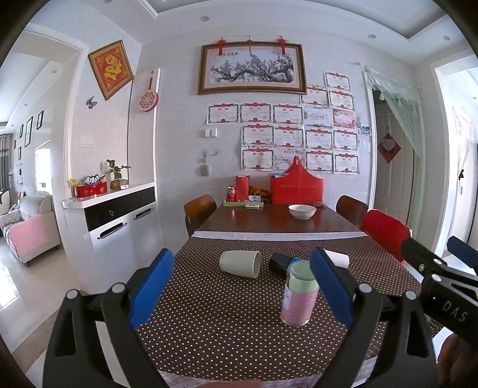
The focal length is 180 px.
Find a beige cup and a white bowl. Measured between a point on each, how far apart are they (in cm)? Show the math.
Beige cup: pixel (241, 263), depth ≈ 49.2 cm
White bowl: pixel (301, 212), depth ≈ 102.2 cm
Offset across the image ≈ 36.5 cm
Depth offset = 102.2 - 49.2 = 53.0 cm
Distance = √(offset across the image² + depth offset²) = √(36.5² + 53.0²) = 64.4 cm
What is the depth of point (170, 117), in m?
1.576
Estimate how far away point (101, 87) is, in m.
1.062
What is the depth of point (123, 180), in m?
1.245
